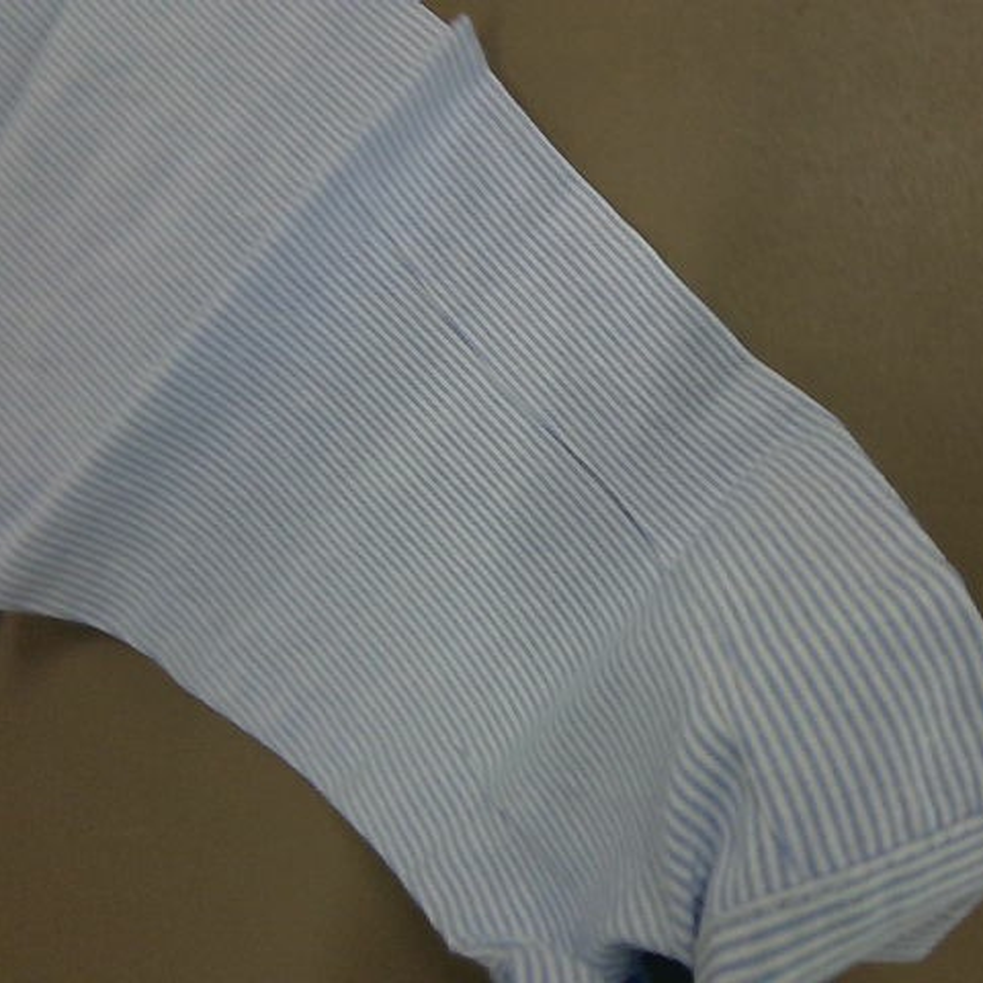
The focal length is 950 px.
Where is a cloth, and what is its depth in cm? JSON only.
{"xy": [349, 418], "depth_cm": 26.3}
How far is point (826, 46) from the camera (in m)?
0.265
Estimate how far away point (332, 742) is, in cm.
25.2
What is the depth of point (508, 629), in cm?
24.8
